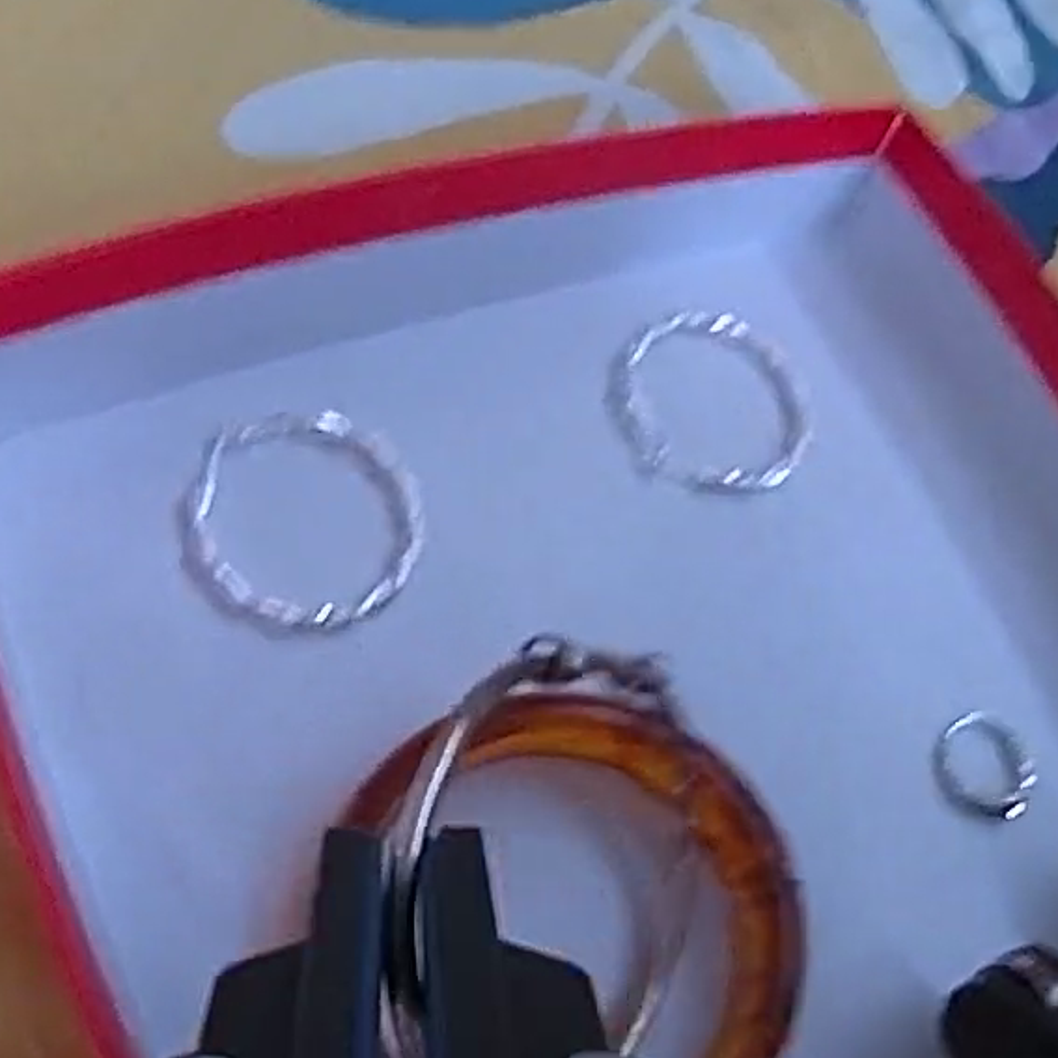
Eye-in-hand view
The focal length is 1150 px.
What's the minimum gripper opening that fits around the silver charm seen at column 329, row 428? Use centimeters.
4.0 centimeters.

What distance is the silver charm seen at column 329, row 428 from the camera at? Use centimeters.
19.8 centimeters.

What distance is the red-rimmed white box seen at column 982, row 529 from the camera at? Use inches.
8.3 inches.

